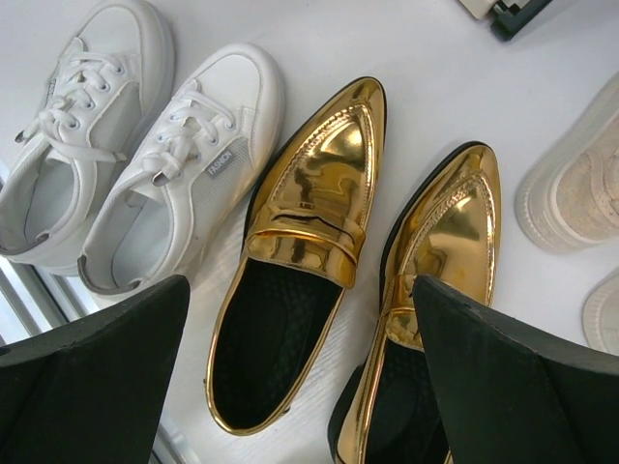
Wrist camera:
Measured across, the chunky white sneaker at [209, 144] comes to 3.2 inches.
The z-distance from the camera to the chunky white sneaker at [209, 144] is 11.3 inches.
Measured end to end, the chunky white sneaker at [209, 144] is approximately 8.7 inches.
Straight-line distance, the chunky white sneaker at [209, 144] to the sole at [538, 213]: 10.8 inches.
